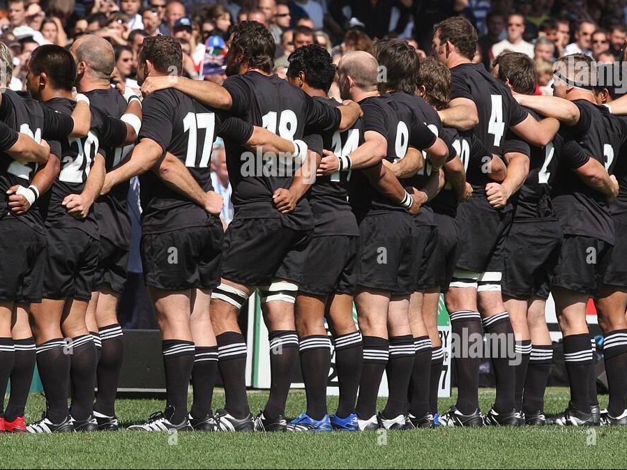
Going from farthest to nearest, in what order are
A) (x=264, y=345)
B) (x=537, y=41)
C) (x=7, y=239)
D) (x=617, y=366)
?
(x=537, y=41) > (x=264, y=345) > (x=617, y=366) > (x=7, y=239)

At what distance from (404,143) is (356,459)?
343cm

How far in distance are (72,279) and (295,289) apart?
1.30 metres

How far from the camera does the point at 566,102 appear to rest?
55.0 ft

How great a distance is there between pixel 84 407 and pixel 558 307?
3711mm

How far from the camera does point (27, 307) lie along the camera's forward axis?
1473cm

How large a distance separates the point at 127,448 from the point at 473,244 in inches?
160

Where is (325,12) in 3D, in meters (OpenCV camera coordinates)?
(0.14, -2.59, 31.78)

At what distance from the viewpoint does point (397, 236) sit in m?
15.8

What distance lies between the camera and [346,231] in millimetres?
15536

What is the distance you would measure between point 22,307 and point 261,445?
1860 mm

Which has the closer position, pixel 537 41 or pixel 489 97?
pixel 489 97

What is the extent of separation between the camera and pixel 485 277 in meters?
16.8

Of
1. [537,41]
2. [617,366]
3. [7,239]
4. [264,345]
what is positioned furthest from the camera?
[537,41]

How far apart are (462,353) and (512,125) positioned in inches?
60.4

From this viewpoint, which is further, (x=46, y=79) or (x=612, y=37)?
(x=612, y=37)

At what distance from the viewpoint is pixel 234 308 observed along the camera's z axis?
50.6ft

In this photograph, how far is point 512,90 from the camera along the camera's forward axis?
17.4 meters

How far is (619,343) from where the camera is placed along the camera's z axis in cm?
1729

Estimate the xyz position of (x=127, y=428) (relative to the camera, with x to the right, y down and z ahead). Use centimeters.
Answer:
(-104, 108, 1531)

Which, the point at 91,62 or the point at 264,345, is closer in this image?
the point at 91,62

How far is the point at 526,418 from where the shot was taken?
1699cm

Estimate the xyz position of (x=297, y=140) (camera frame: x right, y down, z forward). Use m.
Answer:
(-0.09, -0.53, 15.32)
